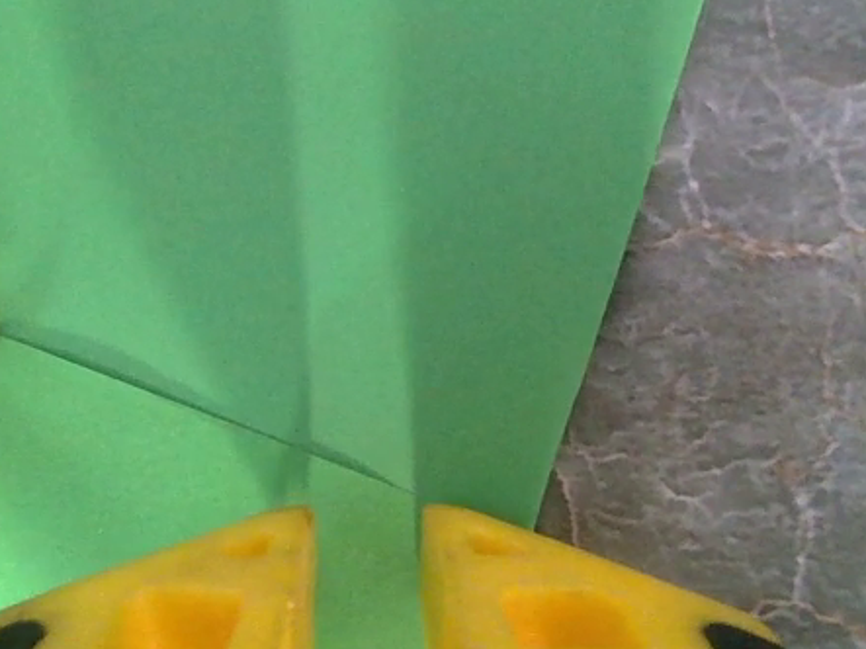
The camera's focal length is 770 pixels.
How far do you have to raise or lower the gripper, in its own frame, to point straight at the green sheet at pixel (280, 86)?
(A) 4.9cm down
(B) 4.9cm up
(B)
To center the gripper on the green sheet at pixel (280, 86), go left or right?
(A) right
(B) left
(B)
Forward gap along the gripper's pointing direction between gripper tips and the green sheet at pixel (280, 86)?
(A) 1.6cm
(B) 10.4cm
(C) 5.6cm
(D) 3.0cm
(D)
